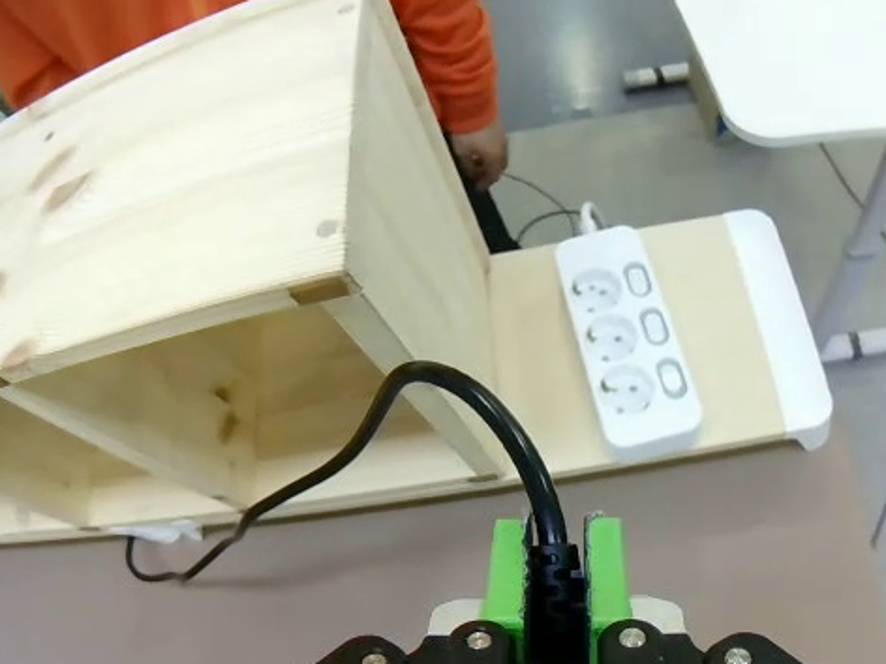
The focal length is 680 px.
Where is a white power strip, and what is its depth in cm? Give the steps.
Location: (641, 381)
Edge pixels: (582, 358), (673, 328)
Size in the image = sqrt((673 - 582)^2 + (358 - 328)^2) = 96 px
Physical size ≈ 6.8 cm
Depth = focal length * physical size / size in the image = 680 * 6.8 / 96 = 48.2 cm
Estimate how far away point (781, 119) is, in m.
0.67
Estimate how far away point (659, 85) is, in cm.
189.1
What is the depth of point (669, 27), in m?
2.00
